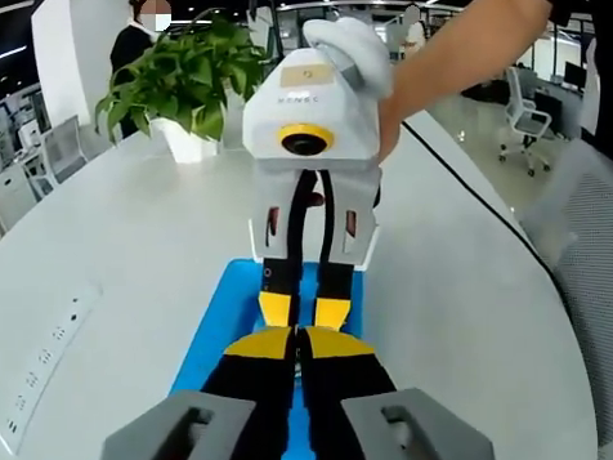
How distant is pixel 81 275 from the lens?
1.005ft

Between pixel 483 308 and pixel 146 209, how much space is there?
1.755 ft

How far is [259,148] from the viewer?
143mm

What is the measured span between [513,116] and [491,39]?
2369 millimetres

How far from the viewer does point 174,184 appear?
19.98 inches

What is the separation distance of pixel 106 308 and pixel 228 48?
1.690ft

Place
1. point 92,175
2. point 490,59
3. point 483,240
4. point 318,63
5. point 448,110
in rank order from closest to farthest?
point 318,63 → point 490,59 → point 483,240 → point 92,175 → point 448,110

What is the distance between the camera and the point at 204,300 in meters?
0.276

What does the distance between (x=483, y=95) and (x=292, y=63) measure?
5250 millimetres

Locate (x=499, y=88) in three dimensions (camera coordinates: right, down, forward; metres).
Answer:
(3.501, -2.410, 3.466)

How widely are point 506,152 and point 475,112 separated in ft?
5.247

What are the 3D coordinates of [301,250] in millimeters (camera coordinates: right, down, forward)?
(-3, 14, 182)

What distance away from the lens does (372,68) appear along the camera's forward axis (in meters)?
0.113

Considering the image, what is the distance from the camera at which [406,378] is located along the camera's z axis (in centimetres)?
19.2

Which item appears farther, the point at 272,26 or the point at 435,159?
the point at 272,26

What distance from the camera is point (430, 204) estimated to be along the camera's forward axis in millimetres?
377

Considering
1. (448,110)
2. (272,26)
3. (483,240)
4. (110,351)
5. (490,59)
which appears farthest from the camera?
(448,110)

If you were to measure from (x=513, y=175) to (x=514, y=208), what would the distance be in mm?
565

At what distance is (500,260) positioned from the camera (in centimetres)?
27.1

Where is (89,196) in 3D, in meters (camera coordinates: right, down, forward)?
(-0.543, -0.070, 0.520)

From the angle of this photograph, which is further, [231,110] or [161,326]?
[231,110]

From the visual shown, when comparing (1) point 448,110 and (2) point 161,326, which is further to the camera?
(1) point 448,110

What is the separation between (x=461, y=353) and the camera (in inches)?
7.78
